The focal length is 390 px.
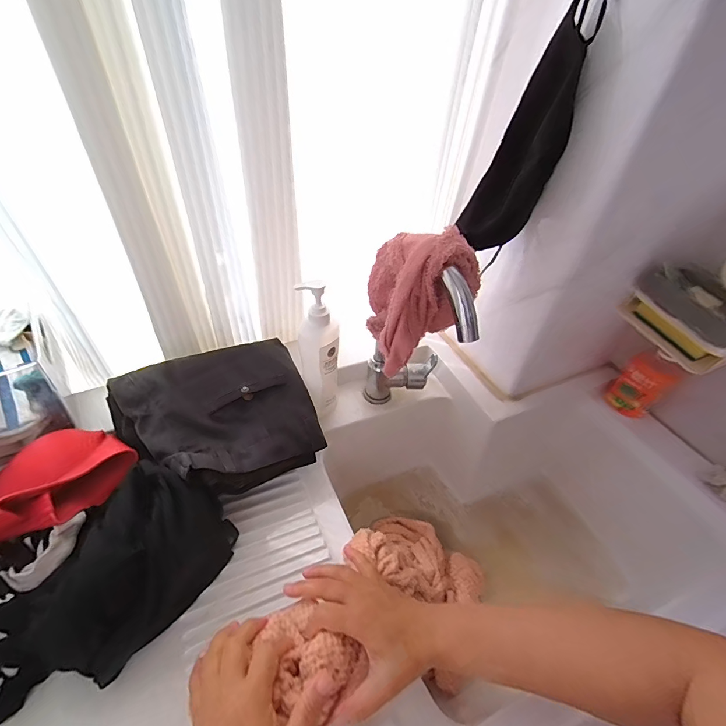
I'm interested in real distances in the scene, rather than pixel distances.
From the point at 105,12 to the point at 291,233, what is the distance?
11.21 inches

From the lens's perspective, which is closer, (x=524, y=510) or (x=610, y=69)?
(x=610, y=69)

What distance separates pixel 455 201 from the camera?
0.67 metres

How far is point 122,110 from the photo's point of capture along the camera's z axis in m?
0.40

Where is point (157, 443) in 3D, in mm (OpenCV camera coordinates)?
(-278, 109, 512)

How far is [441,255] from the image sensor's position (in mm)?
413

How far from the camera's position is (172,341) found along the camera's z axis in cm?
60.9

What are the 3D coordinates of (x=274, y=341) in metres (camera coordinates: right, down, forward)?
(-0.148, -0.034, 0.643)

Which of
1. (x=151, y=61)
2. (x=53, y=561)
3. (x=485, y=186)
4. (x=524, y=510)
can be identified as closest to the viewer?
(x=151, y=61)

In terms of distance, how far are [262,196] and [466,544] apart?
25.92 inches

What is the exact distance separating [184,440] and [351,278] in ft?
1.41

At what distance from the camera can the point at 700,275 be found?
22.22 inches

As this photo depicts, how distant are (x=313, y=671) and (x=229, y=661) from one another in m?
0.08

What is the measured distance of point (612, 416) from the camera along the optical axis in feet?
2.27

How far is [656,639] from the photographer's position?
30.5cm

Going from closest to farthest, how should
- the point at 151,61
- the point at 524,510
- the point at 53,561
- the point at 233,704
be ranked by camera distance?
1. the point at 233,704
2. the point at 151,61
3. the point at 53,561
4. the point at 524,510

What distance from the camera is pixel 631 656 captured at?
30.6 centimetres

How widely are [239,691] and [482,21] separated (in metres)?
0.76

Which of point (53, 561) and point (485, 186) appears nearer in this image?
point (53, 561)

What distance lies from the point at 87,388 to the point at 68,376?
35 mm

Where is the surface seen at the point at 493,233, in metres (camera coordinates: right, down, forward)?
(0.170, -0.170, 0.526)

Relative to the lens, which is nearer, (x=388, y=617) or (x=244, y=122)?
(x=388, y=617)

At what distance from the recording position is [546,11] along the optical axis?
50.6cm
